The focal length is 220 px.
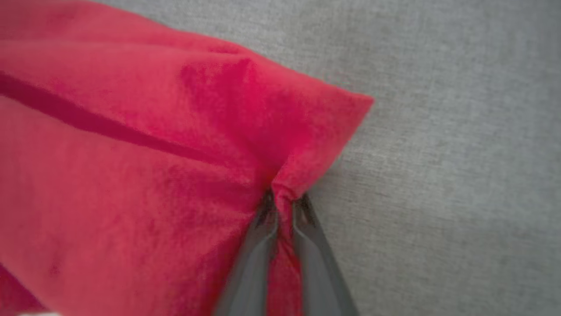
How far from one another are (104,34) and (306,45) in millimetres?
89

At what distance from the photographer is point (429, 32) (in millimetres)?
87

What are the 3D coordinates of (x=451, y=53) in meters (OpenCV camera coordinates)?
(0.070, -0.043, 0.087)

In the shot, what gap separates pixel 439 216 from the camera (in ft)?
0.277

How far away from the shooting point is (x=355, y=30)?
8.9 centimetres

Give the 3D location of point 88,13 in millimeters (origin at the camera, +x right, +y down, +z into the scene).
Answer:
(-87, -65, 94)

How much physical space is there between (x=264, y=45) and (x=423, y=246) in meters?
0.104

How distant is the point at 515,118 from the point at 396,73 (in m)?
0.052

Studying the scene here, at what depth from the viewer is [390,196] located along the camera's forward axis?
86 millimetres

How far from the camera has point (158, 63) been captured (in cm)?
8.5

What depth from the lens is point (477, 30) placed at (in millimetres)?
87

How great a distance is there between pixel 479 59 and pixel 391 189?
66 millimetres

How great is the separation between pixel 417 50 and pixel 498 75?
3.5 cm

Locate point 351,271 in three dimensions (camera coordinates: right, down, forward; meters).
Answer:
(0.029, 0.046, 0.087)

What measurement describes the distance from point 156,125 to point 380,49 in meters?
0.097

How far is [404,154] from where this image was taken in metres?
0.086

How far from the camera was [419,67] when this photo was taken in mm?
87

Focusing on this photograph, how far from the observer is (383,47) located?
8.8cm
